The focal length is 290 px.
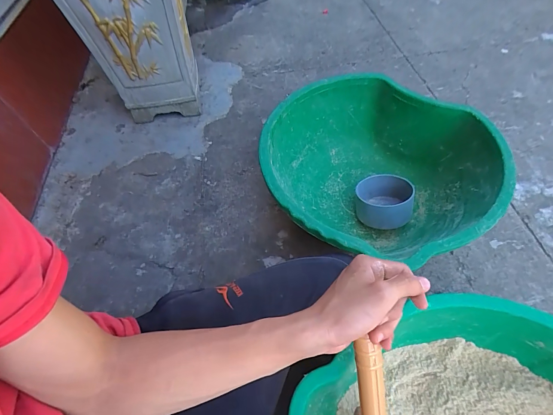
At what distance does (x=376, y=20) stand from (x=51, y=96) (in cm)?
129.1

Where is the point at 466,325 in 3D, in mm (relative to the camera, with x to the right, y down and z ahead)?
(284, 176, 429)

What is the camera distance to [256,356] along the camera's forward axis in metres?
0.278

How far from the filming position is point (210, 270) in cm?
64.0

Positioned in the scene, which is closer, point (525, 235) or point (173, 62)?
point (525, 235)

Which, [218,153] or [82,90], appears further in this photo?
[82,90]

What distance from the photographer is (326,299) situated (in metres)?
0.283

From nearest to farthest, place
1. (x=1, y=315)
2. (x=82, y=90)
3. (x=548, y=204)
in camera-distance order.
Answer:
(x=1, y=315), (x=548, y=204), (x=82, y=90)

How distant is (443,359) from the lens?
1.509 ft

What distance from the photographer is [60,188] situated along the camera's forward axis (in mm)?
800

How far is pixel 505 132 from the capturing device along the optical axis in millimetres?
823

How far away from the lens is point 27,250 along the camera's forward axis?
0.713 feet

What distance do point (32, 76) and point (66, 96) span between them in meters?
0.154

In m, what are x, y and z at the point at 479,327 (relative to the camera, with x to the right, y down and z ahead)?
(0.302, 0.178, 0.426)

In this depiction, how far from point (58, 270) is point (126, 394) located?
138 mm

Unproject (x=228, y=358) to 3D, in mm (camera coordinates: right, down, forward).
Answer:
(-47, 149, 282)

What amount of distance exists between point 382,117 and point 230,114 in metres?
0.473

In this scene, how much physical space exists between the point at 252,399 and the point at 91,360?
0.175 meters

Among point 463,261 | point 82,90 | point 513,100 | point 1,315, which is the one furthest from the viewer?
point 82,90

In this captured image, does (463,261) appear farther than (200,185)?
No

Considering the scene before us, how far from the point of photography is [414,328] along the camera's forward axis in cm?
44.4

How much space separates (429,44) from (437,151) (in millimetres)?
661

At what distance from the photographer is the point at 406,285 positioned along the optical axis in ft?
0.881
